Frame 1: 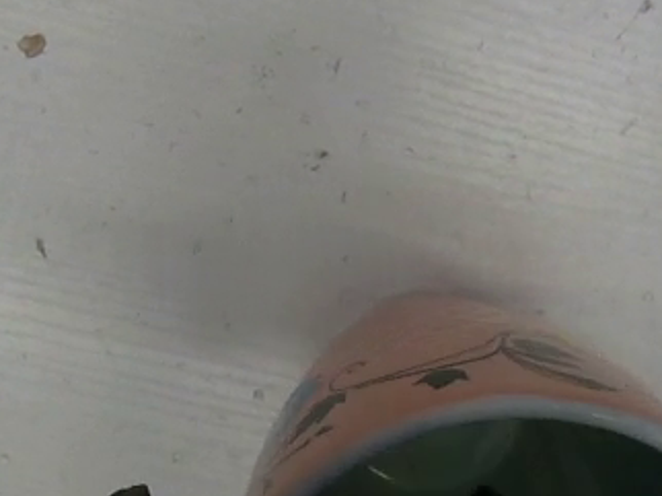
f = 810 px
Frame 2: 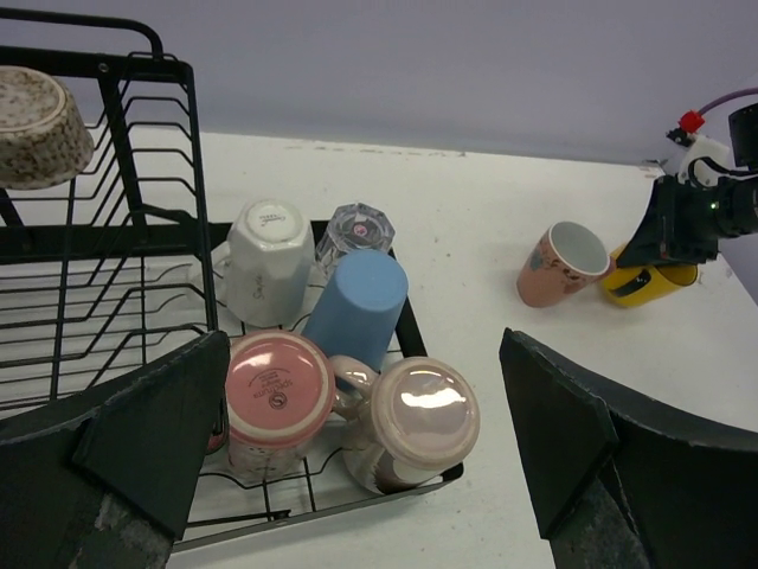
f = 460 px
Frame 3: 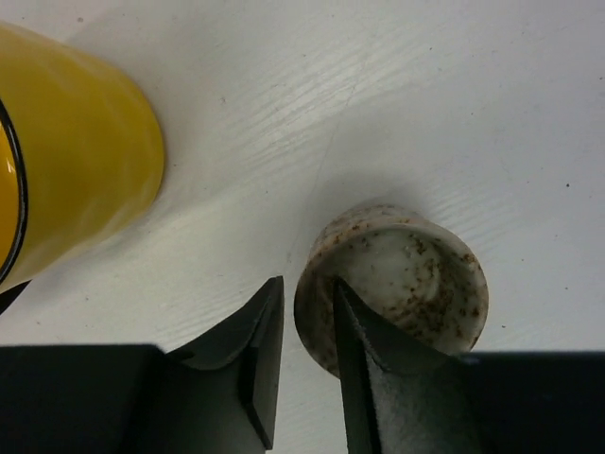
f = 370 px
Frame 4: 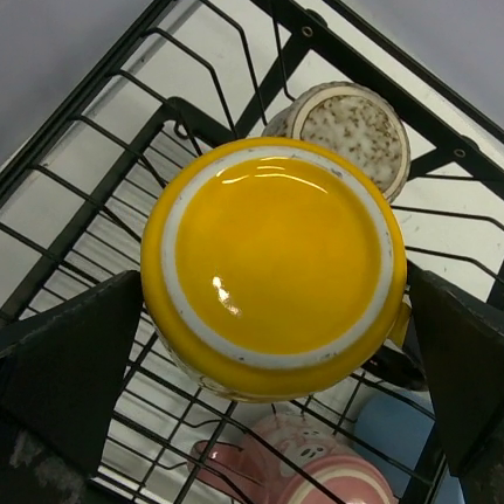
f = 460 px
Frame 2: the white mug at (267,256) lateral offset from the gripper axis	0.09 metres to the left
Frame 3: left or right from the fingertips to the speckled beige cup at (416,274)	Right
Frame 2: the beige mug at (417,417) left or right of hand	Right
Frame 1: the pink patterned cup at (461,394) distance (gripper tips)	0.05 metres
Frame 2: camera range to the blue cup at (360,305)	0.35 metres
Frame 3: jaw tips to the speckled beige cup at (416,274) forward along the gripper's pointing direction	0.01 metres
